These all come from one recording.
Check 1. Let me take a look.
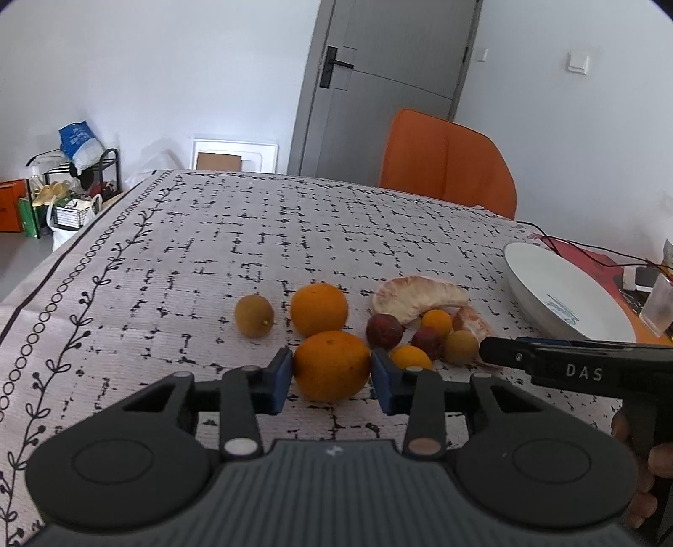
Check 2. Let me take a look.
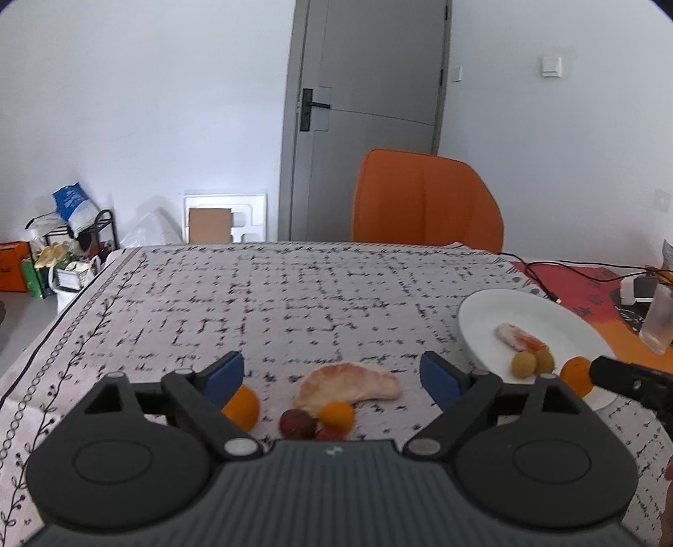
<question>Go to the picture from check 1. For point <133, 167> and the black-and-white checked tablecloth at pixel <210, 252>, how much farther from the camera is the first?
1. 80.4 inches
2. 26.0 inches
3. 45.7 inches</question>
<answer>3.</answer>
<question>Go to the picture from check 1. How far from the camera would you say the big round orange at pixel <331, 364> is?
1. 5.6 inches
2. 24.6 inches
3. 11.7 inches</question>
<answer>1.</answer>
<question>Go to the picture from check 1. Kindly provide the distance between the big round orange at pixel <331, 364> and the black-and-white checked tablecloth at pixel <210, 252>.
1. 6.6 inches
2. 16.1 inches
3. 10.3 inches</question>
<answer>1.</answer>
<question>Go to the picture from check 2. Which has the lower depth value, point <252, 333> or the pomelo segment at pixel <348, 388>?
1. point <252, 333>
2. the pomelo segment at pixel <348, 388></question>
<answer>2.</answer>
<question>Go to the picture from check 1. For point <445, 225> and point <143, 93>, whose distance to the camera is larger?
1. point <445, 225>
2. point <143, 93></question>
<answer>2.</answer>
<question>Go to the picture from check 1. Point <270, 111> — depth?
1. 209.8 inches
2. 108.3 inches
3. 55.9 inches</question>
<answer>3.</answer>
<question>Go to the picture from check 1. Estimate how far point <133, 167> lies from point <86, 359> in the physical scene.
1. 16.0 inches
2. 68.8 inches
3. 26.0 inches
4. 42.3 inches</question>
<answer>2.</answer>
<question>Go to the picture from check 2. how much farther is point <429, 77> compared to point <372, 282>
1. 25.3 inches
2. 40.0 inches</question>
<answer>2.</answer>
